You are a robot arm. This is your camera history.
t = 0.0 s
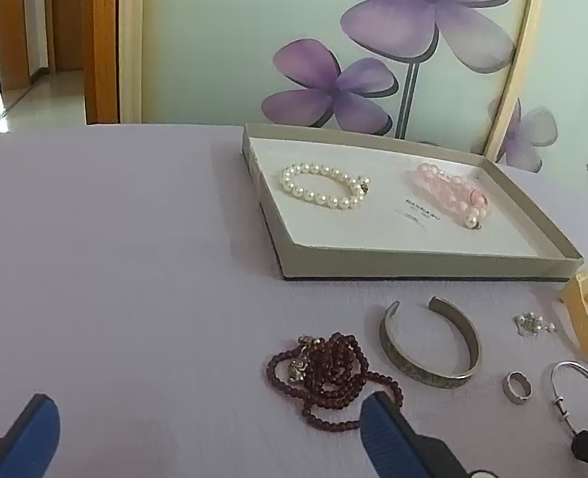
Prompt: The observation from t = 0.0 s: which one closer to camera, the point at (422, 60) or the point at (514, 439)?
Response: The point at (514, 439).

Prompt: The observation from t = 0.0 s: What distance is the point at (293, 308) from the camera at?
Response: 23.5 centimetres.

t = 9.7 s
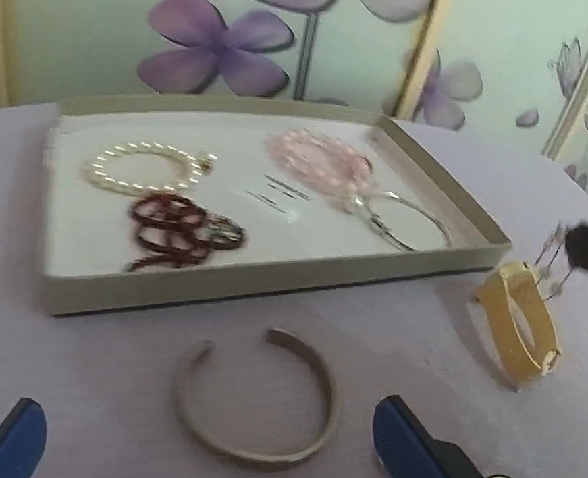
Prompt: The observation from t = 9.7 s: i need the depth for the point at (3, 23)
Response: 46.6 centimetres.

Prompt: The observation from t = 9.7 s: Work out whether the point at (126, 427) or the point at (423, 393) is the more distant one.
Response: The point at (423, 393).

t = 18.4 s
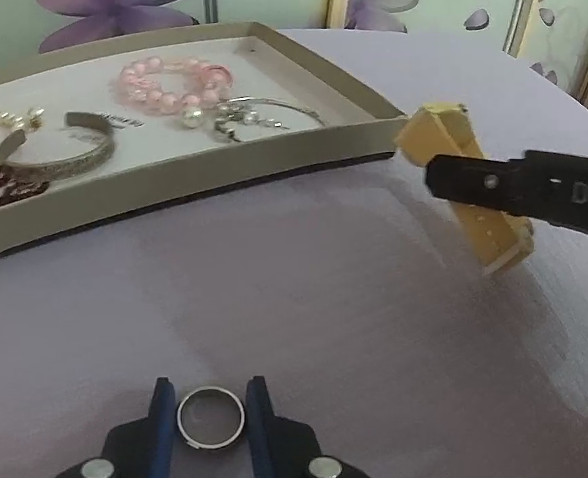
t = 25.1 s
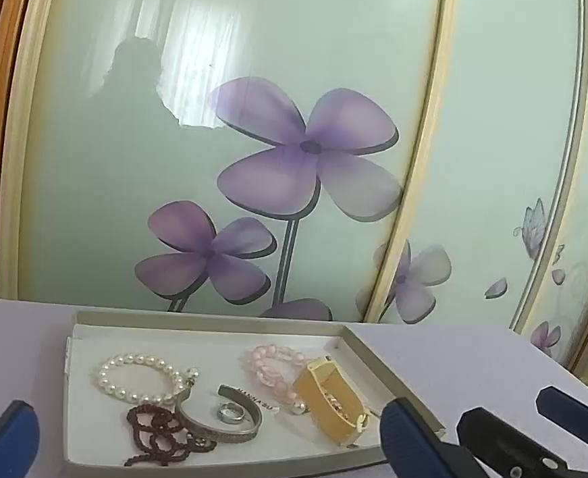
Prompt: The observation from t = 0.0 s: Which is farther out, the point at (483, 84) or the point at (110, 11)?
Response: The point at (483, 84).

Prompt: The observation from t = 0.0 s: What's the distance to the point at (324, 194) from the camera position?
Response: 34.6 centimetres.

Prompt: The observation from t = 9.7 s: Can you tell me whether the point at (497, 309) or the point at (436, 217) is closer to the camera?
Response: The point at (497, 309).

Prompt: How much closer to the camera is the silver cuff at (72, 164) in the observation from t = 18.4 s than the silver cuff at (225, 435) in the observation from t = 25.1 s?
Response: 8.6 centimetres.

